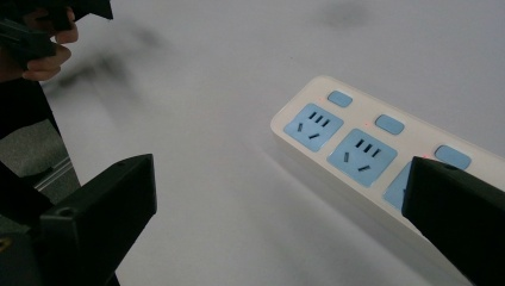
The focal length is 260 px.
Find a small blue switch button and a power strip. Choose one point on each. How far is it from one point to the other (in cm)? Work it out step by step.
Small blue switch button: pixel (448, 155), depth: about 16.1 cm
Power strip: pixel (355, 138), depth: about 18.4 cm
Gap across the image: about 5.0 cm
Depth gap = 18.4 - 16.1 = 2.3 cm
Total distance = sqrt(gap across the image^2 + depth gap^2) = sqrt(5.0^2 + 2.3^2) = 5.5 cm
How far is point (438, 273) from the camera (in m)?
0.155
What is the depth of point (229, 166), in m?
0.237
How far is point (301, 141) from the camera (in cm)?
19.5
